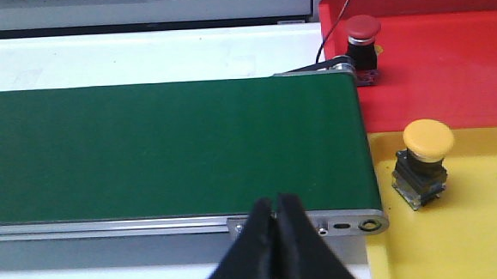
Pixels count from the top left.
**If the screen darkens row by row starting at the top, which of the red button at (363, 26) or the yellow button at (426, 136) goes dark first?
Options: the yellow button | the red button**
the red button

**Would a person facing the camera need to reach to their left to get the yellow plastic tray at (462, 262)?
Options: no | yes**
yes

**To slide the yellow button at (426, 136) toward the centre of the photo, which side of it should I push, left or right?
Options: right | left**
right

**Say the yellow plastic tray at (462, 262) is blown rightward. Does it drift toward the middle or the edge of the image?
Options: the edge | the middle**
the edge

